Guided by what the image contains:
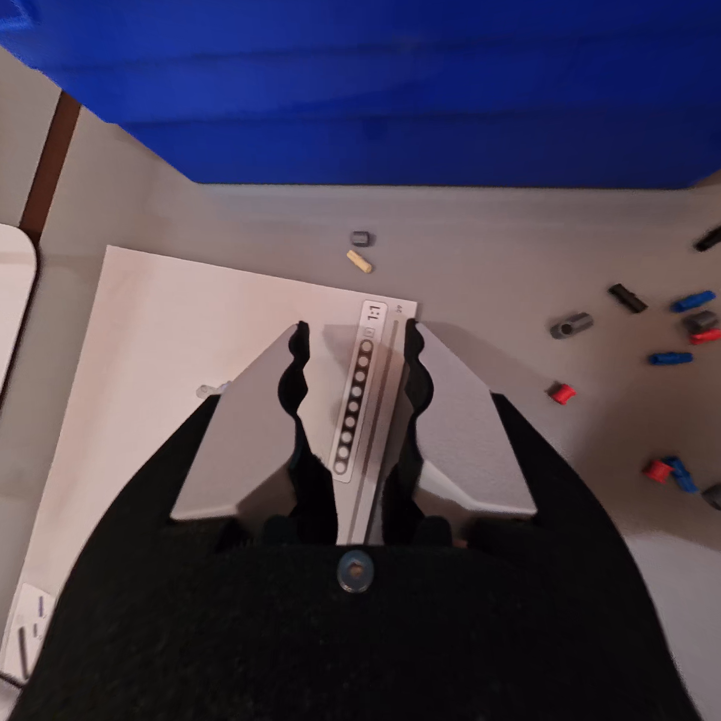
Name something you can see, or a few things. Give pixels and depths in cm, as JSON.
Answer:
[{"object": "white instruction booklet", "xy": [195, 331], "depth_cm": 17.6}, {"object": "tan peg", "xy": [359, 260], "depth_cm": 16.2}, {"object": "blue bin", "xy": [390, 97], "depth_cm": 10.8}, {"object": "red bush", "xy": [561, 392], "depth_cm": 14.1}, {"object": "grey bush", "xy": [362, 238], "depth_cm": 16.1}]

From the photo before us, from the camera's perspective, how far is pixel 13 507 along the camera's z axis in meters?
0.189

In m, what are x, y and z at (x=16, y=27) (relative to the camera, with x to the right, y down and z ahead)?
(-0.107, -0.103, 0.094)

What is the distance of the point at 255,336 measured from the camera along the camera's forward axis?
0.559ft

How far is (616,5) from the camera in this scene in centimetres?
7.4

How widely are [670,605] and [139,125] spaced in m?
0.318

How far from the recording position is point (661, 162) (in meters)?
0.127

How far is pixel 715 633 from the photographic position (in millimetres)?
130

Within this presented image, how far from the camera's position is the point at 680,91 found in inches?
3.75

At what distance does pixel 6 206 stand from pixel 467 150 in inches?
11.81

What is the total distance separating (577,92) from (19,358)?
320 millimetres

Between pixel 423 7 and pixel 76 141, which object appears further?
pixel 76 141

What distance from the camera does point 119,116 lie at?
0.431 feet

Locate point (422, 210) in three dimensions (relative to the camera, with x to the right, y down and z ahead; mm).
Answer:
(34, -81, 163)

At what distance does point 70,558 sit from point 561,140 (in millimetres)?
327

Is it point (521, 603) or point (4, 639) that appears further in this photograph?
point (4, 639)

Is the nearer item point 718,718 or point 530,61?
point 530,61

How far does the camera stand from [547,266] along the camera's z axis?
152mm
